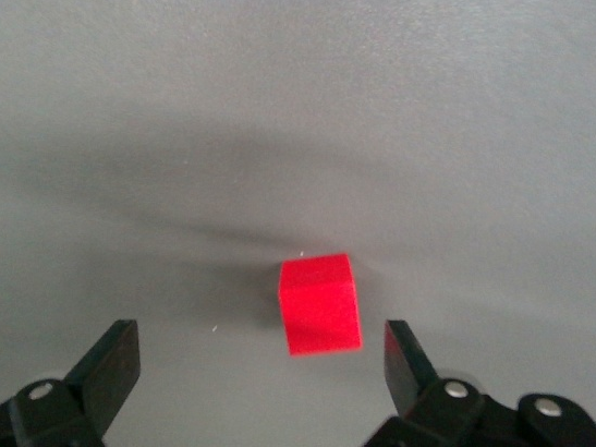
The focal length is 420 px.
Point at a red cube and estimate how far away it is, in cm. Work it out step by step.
Location: (317, 297)
Endpoints: (312, 257), (324, 352)
Size in pixels = sqrt((324 - 312)**2 + (352 - 257)**2) = 96 px
Actual size ~ 4.7 cm
Depth = focal length * actual size / size in pixels = 420 * 4.7 / 96 = 20.6 cm
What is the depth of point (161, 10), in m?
0.205
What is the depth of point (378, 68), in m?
0.208
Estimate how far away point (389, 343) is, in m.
0.141
